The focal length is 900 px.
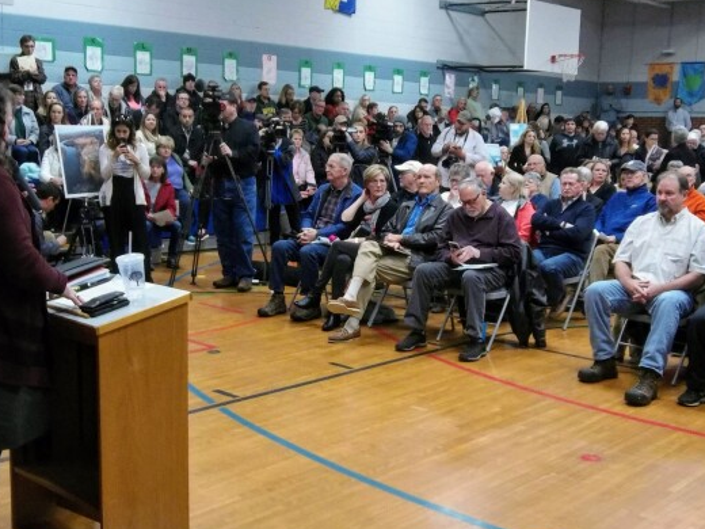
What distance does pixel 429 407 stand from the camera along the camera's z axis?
15.7ft

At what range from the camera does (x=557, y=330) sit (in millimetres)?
6851

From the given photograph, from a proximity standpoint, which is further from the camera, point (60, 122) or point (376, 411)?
point (60, 122)

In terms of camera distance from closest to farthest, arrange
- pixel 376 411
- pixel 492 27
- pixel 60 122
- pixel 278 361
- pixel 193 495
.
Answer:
pixel 193 495 < pixel 376 411 < pixel 278 361 < pixel 60 122 < pixel 492 27

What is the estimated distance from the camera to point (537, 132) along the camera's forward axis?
1493 centimetres

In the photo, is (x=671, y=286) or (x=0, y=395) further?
(x=671, y=286)

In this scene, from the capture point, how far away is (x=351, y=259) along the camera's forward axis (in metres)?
6.52

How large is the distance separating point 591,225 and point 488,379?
1904 millimetres

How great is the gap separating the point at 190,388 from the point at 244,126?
136 inches

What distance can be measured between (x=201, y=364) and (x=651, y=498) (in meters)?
2.85

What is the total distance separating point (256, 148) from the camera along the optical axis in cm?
789

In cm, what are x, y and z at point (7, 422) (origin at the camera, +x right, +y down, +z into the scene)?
(-100, 46, 260)

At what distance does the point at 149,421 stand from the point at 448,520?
1.24 metres

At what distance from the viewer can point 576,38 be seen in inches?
653

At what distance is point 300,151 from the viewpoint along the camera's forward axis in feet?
32.9

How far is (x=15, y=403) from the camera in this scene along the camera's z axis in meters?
2.60

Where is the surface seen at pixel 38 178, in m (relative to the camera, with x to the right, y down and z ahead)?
(-2.68, -0.74, 7.69)

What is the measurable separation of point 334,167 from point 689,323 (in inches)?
117

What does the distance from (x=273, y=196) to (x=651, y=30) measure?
12.9 m

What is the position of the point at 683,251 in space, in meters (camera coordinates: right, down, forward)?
(1.94, -0.07, 5.32)

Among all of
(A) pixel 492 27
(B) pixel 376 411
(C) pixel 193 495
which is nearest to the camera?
(C) pixel 193 495

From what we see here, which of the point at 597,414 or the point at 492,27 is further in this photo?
the point at 492,27

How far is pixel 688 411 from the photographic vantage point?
4914 millimetres
